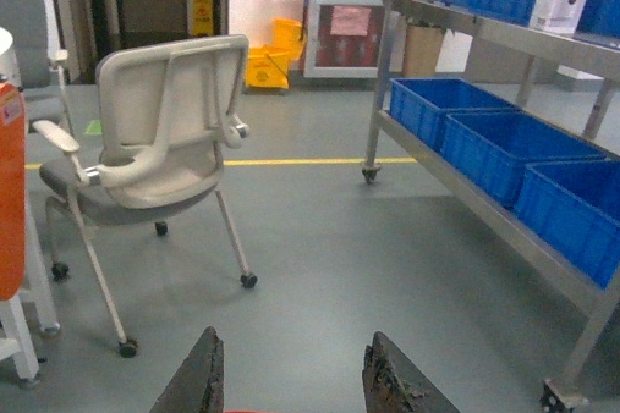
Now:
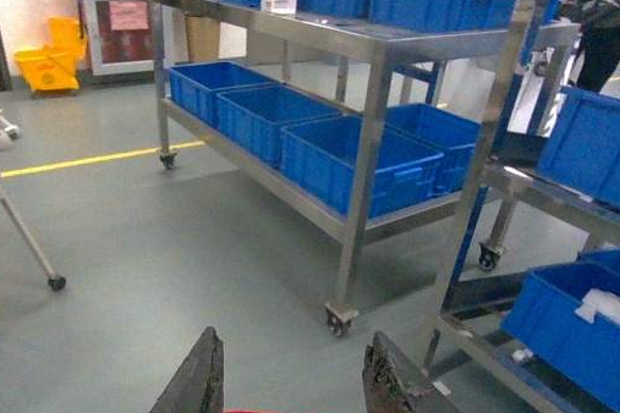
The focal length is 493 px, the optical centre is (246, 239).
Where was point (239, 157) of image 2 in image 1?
[459, 185]
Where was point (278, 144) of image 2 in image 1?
[517, 182]
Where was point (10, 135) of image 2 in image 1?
[240, 132]
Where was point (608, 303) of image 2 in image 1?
out of view
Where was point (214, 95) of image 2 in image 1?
[443, 116]
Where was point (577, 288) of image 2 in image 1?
out of view
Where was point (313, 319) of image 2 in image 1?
[523, 392]
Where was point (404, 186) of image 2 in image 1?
out of view
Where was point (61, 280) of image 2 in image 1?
[253, 278]
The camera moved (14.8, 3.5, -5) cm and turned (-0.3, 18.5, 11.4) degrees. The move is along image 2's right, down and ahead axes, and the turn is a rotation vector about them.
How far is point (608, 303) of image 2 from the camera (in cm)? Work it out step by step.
Same point in image 1: out of view, so can't triangulate
Estimated depth ≈ 102.3 cm
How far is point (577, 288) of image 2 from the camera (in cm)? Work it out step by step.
Same point in image 1: out of view, so can't triangulate
Estimated depth ≈ 127.0 cm
